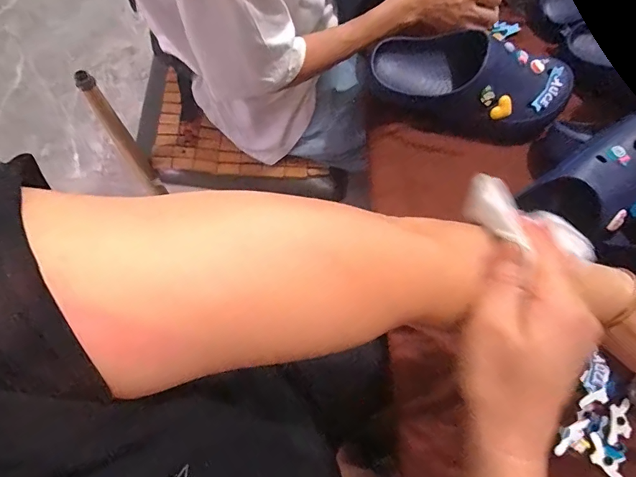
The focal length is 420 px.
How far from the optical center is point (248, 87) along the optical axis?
0.580 m

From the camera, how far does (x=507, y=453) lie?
215mm

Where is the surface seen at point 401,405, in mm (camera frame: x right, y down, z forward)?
(107, 215, 543)

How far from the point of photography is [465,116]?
1.987 ft

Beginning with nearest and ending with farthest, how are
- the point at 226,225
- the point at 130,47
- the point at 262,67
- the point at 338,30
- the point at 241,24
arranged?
the point at 226,225 < the point at 241,24 < the point at 262,67 < the point at 338,30 < the point at 130,47

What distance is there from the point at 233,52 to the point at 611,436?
0.676 metres

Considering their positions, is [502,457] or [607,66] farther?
[607,66]

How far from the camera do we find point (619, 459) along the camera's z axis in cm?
52.2

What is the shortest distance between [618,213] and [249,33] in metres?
0.476

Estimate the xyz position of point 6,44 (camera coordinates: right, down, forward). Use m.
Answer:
(-1.062, -0.662, 1.436)

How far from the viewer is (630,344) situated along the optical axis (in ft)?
1.204

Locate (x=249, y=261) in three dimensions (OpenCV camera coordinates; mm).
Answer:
(-34, 11, 206)

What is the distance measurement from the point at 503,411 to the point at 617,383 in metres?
0.460

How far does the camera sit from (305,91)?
28.29 inches

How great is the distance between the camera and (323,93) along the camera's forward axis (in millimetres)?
746

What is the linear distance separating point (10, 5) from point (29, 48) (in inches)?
5.49

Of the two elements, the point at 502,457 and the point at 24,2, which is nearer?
the point at 502,457

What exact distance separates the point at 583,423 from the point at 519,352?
0.441 meters

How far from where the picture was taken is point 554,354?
20.8 cm

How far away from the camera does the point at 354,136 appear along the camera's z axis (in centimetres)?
76.4

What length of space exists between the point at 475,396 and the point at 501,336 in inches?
1.38

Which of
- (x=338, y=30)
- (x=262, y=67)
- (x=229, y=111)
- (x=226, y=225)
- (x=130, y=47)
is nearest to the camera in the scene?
(x=226, y=225)

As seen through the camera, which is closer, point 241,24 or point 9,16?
point 241,24
